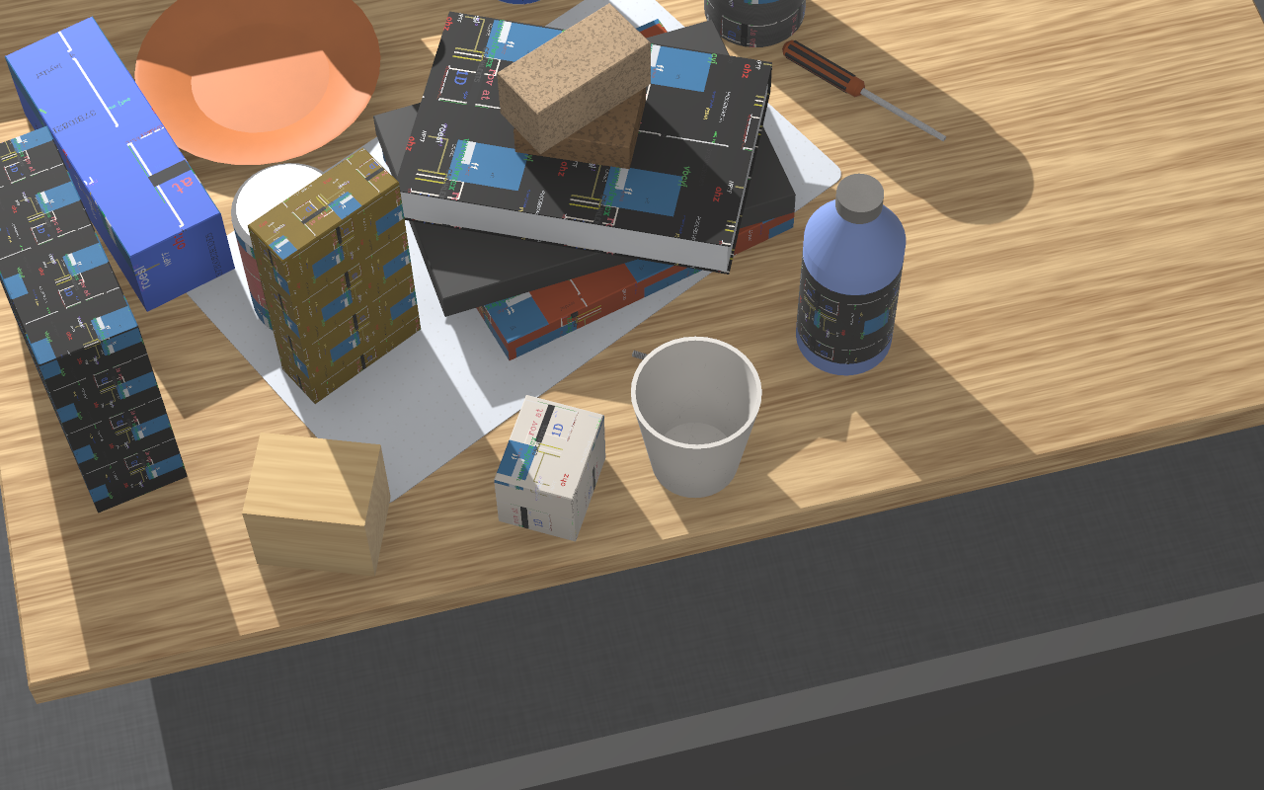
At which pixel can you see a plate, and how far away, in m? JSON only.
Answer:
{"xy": [258, 75], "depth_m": 1.863}

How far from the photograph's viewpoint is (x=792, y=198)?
1.75 meters

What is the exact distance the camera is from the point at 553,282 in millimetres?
1739

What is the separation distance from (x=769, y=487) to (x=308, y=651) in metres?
0.83

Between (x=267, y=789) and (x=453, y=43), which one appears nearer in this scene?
(x=453, y=43)

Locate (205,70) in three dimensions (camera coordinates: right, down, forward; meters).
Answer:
(-0.312, -0.238, 1.866)

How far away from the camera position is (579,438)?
5.383 feet

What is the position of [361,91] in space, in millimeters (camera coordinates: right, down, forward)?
(-195, -220, 1841)

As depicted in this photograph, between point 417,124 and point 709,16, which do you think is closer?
point 417,124

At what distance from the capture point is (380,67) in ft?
6.14

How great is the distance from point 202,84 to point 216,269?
169 mm

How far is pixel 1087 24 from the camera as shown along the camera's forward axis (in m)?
1.89

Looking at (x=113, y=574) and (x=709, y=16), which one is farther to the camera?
(x=709, y=16)

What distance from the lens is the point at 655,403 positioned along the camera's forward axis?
65.81 inches

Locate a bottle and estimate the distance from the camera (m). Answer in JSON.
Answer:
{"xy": [850, 279], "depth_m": 1.631}

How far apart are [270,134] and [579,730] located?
0.74 meters

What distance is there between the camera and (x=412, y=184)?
1.72 metres

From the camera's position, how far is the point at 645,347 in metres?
1.74

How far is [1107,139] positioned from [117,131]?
0.70 m
